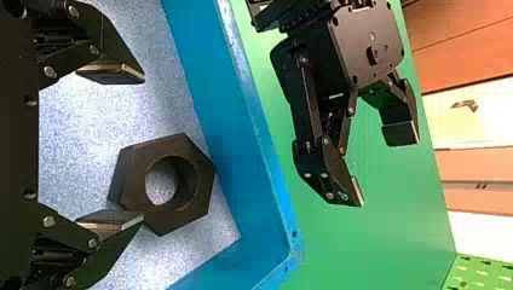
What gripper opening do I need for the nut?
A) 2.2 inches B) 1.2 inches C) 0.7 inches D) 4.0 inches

D

